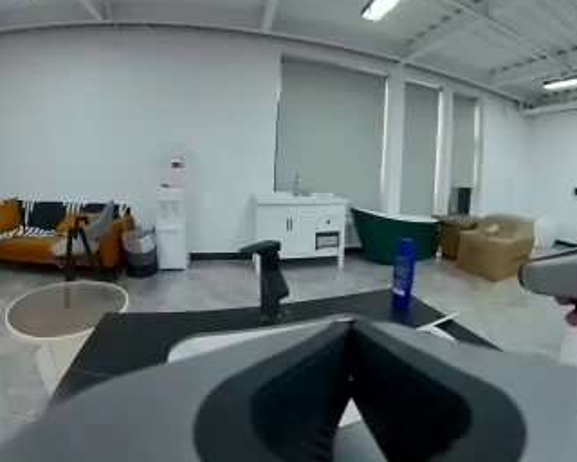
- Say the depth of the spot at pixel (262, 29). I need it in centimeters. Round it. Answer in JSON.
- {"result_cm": 249}
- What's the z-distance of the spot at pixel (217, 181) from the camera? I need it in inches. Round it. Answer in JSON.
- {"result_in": 117}
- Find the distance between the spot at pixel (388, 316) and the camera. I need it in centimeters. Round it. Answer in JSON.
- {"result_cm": 61}
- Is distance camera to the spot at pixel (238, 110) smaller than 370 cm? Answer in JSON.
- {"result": true}
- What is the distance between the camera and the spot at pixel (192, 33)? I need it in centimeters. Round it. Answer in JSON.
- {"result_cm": 256}
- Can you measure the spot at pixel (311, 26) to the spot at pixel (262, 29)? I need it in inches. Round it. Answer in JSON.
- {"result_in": 22}
